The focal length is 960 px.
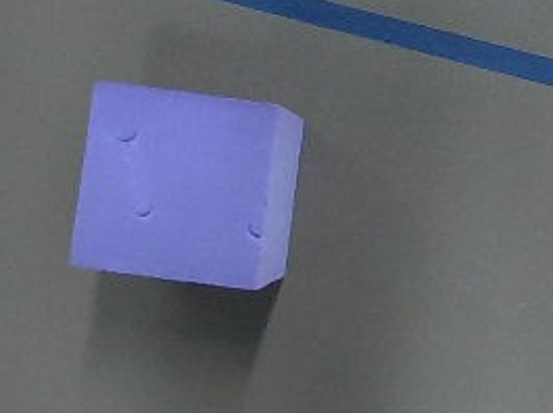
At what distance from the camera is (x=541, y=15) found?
35.4cm

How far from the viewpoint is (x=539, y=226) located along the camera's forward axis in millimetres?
355

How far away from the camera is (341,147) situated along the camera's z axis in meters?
0.366

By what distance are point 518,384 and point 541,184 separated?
76mm

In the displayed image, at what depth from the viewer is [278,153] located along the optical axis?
31.7 cm

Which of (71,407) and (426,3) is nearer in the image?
(426,3)

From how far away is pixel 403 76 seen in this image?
362mm

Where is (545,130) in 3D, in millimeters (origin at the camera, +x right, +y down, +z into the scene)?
(101, -29, 354)

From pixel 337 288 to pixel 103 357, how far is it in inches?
3.68

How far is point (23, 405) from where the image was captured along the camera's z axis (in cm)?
38.7

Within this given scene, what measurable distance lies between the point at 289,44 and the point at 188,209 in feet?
0.293

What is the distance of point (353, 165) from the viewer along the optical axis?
1.199 ft

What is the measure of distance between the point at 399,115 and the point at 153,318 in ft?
0.400

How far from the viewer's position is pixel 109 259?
0.318m

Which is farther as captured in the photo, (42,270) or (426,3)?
(42,270)

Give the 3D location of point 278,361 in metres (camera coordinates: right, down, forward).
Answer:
(0.001, 0.059, 0.371)

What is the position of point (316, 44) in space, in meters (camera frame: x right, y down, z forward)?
(0.015, -0.062, 0.367)

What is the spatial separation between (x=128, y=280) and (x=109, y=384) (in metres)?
0.041

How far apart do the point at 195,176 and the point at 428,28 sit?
0.112 m

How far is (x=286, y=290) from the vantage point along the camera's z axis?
0.370 metres
